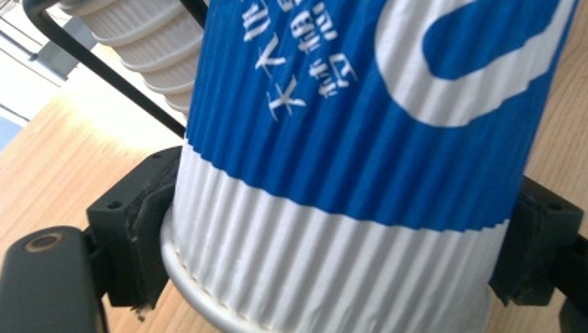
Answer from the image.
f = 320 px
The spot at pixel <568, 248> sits 60 millimeters from the camera.
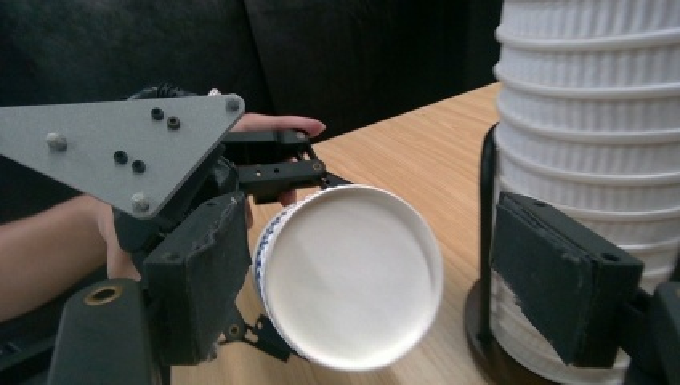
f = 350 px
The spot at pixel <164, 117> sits 129 millimeters from the camera.
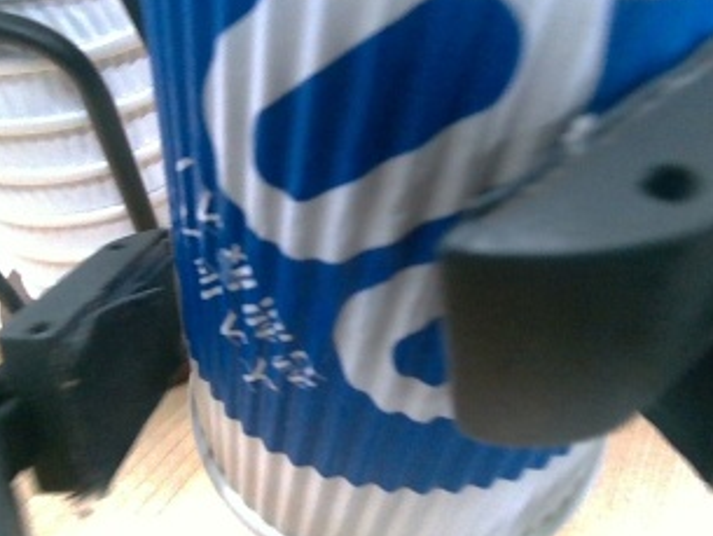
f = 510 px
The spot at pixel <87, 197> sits 140 millimeters from the camera.
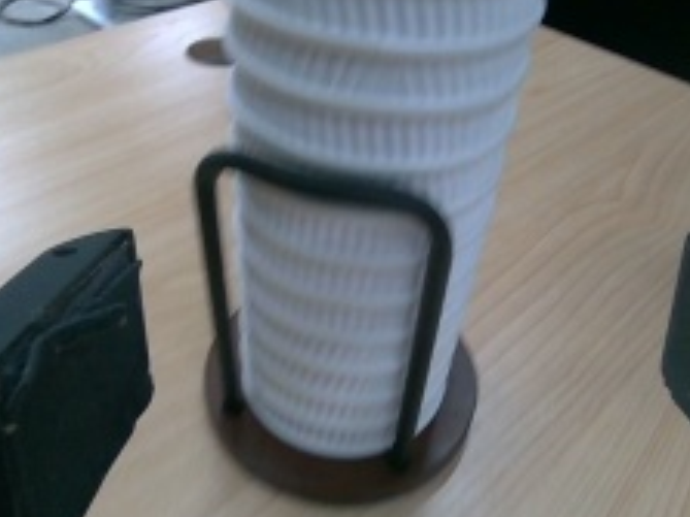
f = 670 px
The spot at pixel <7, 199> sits 352 millimeters from the camera.
